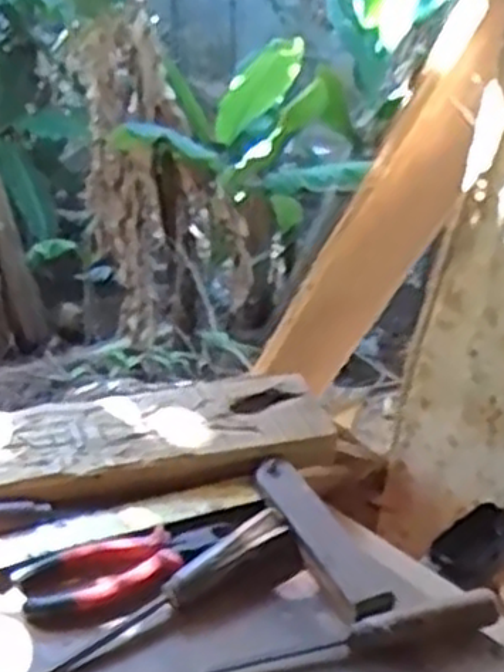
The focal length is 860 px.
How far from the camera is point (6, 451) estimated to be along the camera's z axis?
2.523ft

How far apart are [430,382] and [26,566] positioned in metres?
0.477

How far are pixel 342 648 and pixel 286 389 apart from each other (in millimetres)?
313

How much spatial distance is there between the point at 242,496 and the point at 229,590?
0.348ft

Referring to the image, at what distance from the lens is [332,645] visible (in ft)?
2.062

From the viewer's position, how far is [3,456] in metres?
0.761

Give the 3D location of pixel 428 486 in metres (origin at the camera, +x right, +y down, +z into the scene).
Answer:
(0.203, 0.175, 0.982)

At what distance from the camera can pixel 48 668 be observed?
601mm

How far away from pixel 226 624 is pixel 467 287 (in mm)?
417

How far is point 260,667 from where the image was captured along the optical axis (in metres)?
0.609

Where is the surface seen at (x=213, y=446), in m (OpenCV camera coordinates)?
(-0.036, 0.104, 0.793)

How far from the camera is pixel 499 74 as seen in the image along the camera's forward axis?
78.7cm

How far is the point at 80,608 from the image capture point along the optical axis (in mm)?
646

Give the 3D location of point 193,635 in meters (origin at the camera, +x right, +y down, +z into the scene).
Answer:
(-0.045, 0.231, 0.635)

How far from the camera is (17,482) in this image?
2.405 feet

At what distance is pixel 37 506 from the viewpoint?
28.63 inches
